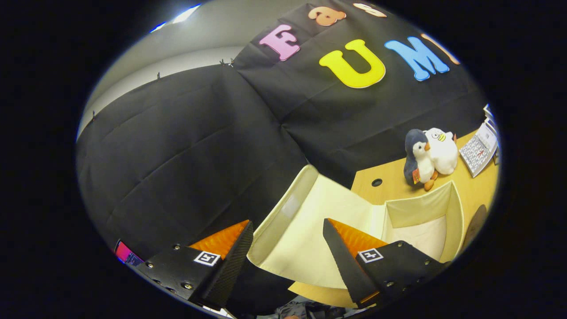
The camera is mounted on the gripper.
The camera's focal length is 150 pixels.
how far is the surface at [282, 136] from the surface at [239, 144] in real life
Give it in metres. Number only.
0.286

closer one? the surface at [239, 144] / the surface at [282, 136]
surface at [239, 144]

What's the range from the camera to the surface at [289, 98]? Give it in metres. Number only.
0.791

Tell me the distance from the viewpoint to the surface at [341, 166]. Give it in metres. Number only.
0.886

Determine whether the surface at [282, 67] is positioned at a distance of less than 1.2 m from the camera. Answer yes or no.
Yes

How far is the surface at [289, 139] from me, looking through this camera? Give it in metres. Number only.
0.890

the depth at the surface at [253, 71]? Give it in metres. Number only.
0.770

